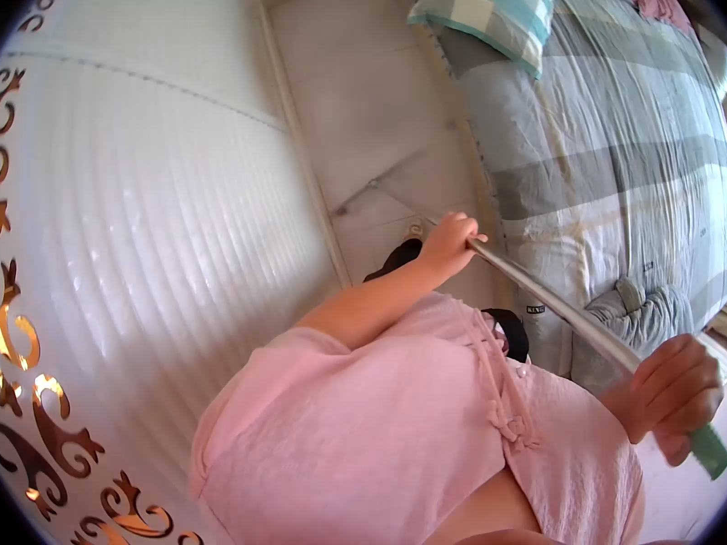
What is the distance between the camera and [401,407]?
169 millimetres

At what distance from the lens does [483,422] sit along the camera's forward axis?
0.538 feet

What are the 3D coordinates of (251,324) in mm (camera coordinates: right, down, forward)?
(-233, 108, 540)

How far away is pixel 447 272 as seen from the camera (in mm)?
407

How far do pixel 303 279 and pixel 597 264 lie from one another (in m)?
0.983

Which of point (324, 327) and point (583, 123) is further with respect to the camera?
point (583, 123)

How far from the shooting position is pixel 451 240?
410 mm

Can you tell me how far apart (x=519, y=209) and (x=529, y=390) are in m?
0.645

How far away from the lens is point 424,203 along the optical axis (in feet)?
3.919

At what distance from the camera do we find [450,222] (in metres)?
0.426

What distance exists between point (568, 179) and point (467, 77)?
435mm

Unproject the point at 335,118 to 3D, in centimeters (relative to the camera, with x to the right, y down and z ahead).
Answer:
(-13.2, -70.0, 112.6)

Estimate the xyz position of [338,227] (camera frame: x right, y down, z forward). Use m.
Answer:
(-0.116, -0.210, 1.279)

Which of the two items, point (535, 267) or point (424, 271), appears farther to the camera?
point (535, 267)

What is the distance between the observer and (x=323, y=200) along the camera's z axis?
1236 millimetres

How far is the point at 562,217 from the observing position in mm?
661

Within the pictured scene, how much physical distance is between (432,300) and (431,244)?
85mm

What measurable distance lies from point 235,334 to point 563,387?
514mm

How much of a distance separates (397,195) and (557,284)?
769mm

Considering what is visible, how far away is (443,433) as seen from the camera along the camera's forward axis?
0.154 meters
